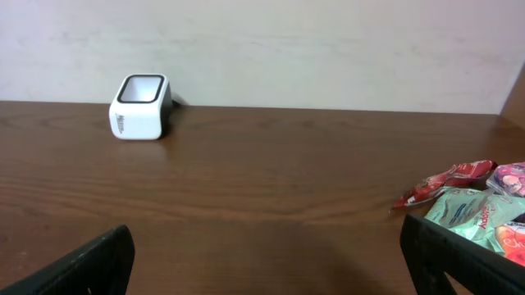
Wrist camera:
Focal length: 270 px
hmm, the green packet near (469, 211)... left of my hand or right?
Right
Does the TCP fall short of the green packet near (469, 211) after 5 in along its heading?
Yes
